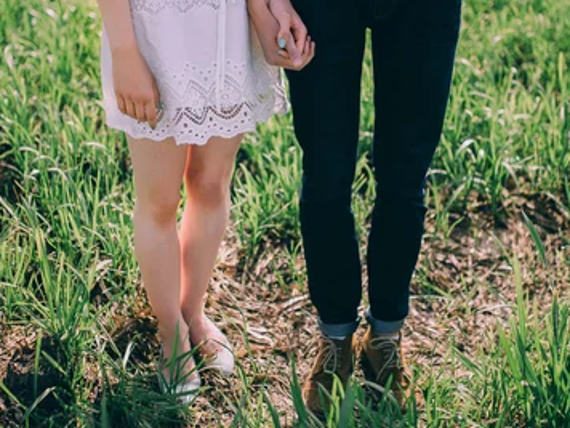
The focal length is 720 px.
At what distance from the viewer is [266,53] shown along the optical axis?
1.53 meters

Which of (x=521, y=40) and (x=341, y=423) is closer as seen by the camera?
(x=341, y=423)

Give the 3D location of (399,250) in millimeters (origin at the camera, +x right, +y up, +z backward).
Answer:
(279, -89, -1765)

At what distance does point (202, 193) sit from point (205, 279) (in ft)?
0.88

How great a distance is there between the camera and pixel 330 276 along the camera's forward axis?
177 cm

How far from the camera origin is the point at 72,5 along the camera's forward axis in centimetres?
359

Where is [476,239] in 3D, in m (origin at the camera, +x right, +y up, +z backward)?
(0.66, -0.09, -2.48)

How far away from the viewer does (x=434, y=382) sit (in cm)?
169

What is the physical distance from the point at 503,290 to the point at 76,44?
2.11 m

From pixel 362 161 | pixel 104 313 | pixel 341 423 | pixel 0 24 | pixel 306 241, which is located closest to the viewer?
pixel 341 423

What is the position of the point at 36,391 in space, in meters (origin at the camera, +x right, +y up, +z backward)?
(-0.57, -0.40, -1.68)

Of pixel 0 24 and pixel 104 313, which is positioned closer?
pixel 104 313

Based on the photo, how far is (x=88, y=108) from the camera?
2.89m

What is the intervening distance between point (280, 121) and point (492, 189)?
82 cm

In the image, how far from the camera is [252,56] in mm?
1623

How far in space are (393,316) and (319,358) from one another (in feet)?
0.72

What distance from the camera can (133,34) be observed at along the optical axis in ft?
4.82

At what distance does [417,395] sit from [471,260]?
0.64 meters

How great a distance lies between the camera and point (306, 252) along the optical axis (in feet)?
5.76

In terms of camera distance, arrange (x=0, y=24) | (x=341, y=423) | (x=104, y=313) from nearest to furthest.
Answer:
(x=341, y=423) → (x=104, y=313) → (x=0, y=24)

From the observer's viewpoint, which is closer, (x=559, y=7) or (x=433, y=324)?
(x=433, y=324)

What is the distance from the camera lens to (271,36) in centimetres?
151

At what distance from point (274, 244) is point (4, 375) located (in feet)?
3.10
